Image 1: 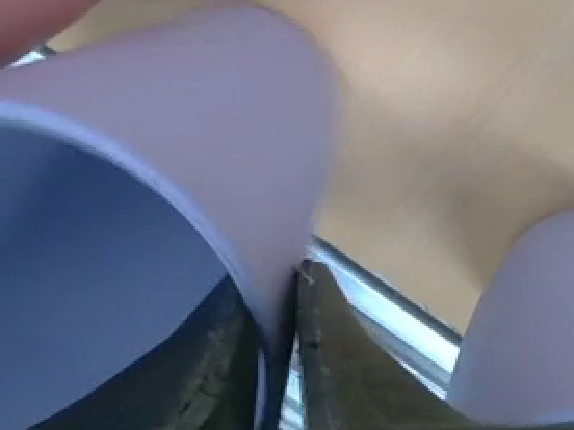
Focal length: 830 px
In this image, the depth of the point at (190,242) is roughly 0.211 m.
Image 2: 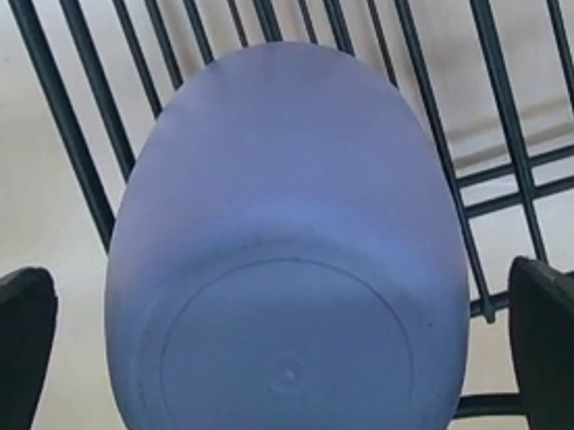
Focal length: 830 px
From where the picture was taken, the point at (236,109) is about 0.147 m away.
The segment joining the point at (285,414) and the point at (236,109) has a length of 0.055 m.
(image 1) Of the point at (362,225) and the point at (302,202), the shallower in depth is the point at (302,202).
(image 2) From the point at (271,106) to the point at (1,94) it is 0.244 m.
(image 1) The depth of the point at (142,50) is 0.161 m.
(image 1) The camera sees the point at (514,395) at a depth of 0.166 m.
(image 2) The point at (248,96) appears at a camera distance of 0.152 m.
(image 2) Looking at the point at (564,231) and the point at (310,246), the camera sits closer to the point at (310,246).
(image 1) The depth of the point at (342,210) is 0.259 m.
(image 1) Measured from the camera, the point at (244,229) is 0.126 m away.
